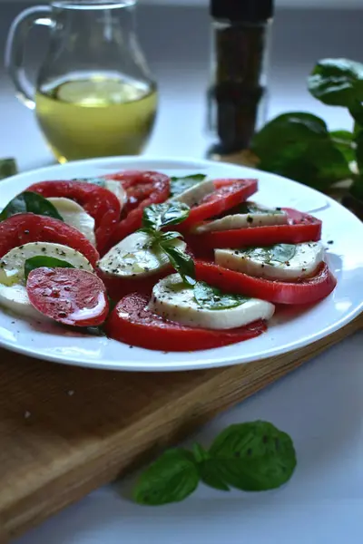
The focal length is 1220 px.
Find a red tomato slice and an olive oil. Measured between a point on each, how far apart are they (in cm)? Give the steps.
Red tomato slice: pixel (168, 331), depth ≈ 61.4 cm
Olive oil: pixel (96, 117), depth ≈ 86.9 cm
Difference across the image ≈ 15.0 cm
Depth difference = 86.9 − 61.4 = 25.5 cm
Distance = √(difference across the image² + depth difference²) = √(15.0² + 25.5²) = 29.6 cm
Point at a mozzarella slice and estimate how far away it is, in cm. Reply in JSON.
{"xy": [199, 316], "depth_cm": 62.1}
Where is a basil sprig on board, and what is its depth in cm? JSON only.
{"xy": [220, 464], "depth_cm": 59.7}
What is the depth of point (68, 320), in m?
0.619
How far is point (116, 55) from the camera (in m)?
0.903
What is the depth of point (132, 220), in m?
0.730
